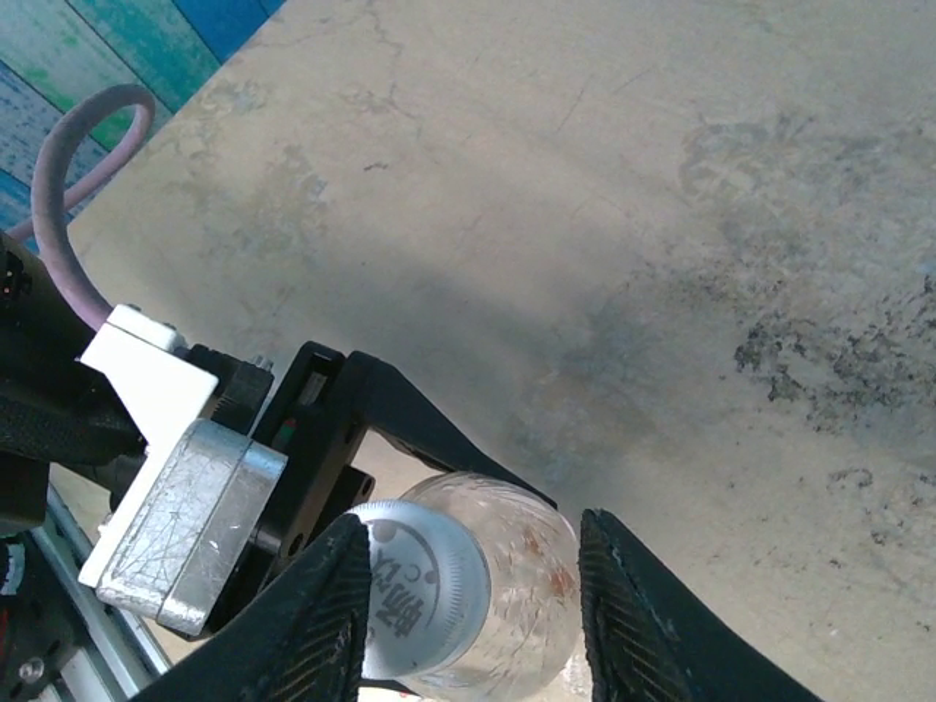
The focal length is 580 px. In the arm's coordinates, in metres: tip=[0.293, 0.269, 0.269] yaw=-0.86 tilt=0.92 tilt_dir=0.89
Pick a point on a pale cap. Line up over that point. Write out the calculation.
Pale cap: at (420, 587)
Where the gripper would land: (538, 564)
Error right in the image ≈ -0.015 m
Error up in the image ≈ -0.007 m
Image right, in the arm's axes = (cos(yaw), sin(yaw)) = (cos(-0.86), sin(-0.86)) = (0.652, -0.758)
Image up, in the arm's axes = (-sin(yaw), cos(yaw)) = (0.758, 0.652)
Move = error right · image right + error up · image up = -0.015 · (0.652, -0.758) + (-0.007) · (0.758, 0.652) = (-0.015, 0.007) m
Target = tip + move = (0.293, 0.269) + (-0.015, 0.007) = (0.278, 0.276) m
Length of the move = √((-0.015)² + 0.007²) = 0.017 m
Lined up already (within 0.02 m)? 0.017 < 0.02, so yes
